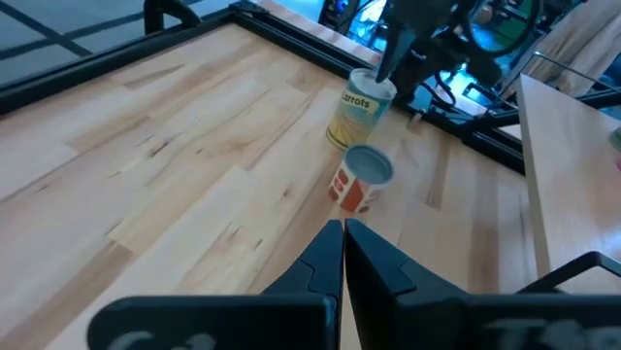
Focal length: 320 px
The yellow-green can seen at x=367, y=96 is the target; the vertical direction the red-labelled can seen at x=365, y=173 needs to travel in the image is up.
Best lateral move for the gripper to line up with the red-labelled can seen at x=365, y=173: right.
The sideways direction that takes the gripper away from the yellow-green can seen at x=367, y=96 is left.
